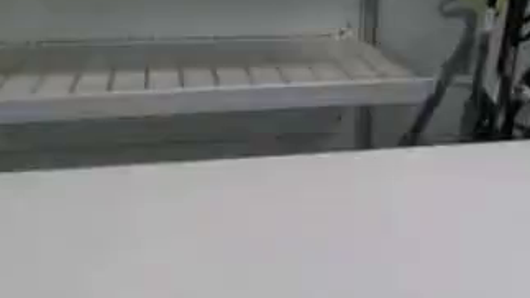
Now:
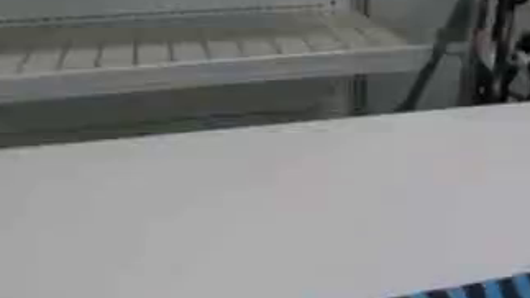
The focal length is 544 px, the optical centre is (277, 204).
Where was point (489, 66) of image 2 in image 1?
[493, 99]
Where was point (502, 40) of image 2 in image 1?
[507, 74]
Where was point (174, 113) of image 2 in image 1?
[183, 135]
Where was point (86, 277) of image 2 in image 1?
out of view
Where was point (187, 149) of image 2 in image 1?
[189, 178]
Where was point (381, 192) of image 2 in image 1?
[370, 226]
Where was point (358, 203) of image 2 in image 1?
[347, 236]
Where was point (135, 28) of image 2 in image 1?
[148, 53]
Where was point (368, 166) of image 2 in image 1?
[360, 199]
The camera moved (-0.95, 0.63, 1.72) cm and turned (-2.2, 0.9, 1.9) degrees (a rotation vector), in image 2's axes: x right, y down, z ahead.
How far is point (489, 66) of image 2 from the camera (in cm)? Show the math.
Match in image 1: (493, 99)
Lens distortion: small
Without the rotation = (493, 99) rotated by (2.2, -0.9, -1.9) degrees = (481, 71)
Disparity in x = 481 - 489 = -8 px, too small to triangulate
Depth: about 107.5 cm
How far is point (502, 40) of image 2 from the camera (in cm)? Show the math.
Match in image 1: (507, 74)
Lens distortion: small
Without the rotation = (507, 74) rotated by (2.2, -0.9, -1.9) degrees = (494, 45)
Disparity in x = 494 - 502 = -8 px, too small to triangulate
Depth: about 102.2 cm
